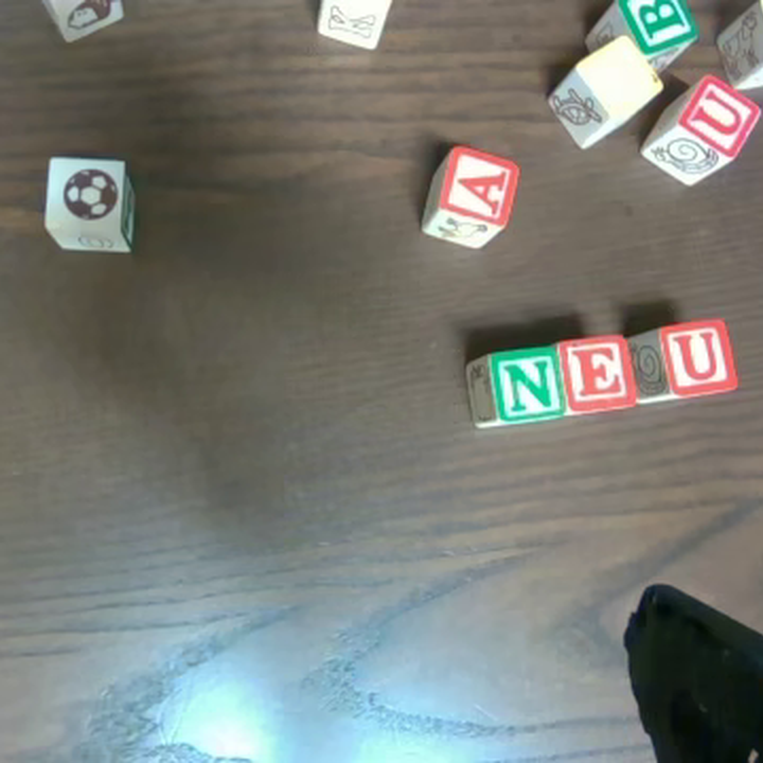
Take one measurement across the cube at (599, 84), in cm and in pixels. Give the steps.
Actual size ≈ 3.3 cm
Edges: (581, 60), (627, 121)
Size in the image = √((627 − 581)² + (121 − 60)²) = 76 px
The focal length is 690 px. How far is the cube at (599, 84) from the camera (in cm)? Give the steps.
Distance = focal length × actual size / size in the image = 690 × 3.3 / 76 = 30.0 cm
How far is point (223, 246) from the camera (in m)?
0.307
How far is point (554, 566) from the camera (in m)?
0.301
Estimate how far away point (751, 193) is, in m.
0.331
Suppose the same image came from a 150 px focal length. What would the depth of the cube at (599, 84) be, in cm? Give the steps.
Distance = focal length × actual size / size in the image = 150 × 3.3 / 76 = 6.5 cm
